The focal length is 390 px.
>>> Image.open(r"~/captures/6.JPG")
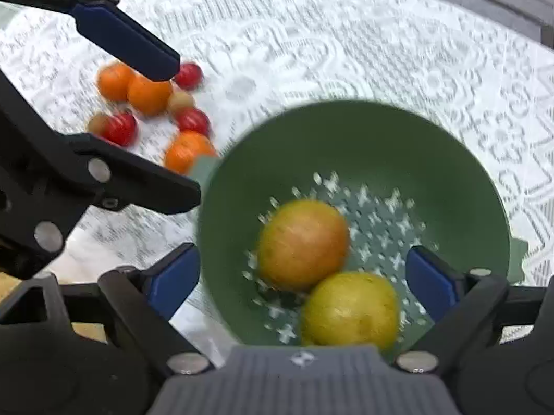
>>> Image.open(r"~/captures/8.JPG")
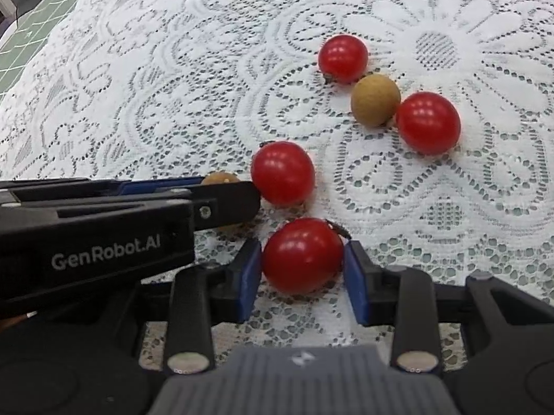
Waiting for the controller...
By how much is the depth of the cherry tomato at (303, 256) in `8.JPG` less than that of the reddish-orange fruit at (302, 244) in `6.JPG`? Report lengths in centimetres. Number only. 10.9
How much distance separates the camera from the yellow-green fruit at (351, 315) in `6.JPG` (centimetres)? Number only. 21.4
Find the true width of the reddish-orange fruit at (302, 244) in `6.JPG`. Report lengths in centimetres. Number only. 5.9
